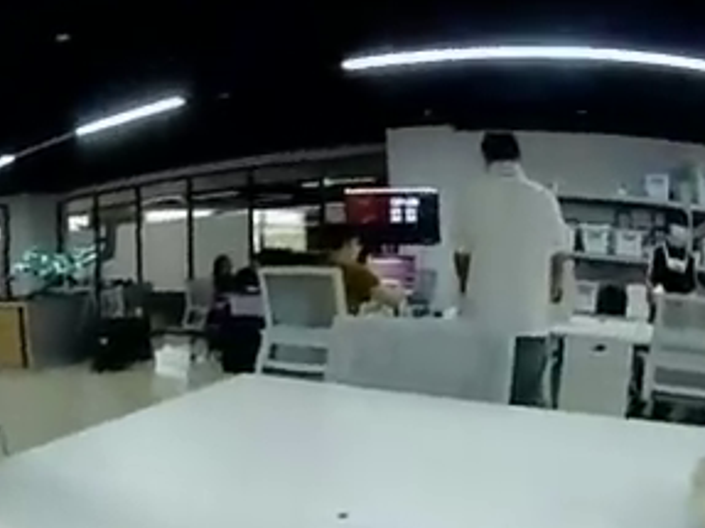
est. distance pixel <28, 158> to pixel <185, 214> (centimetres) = 193
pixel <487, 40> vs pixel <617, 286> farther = pixel <617, 286>
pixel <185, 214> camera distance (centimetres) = 536
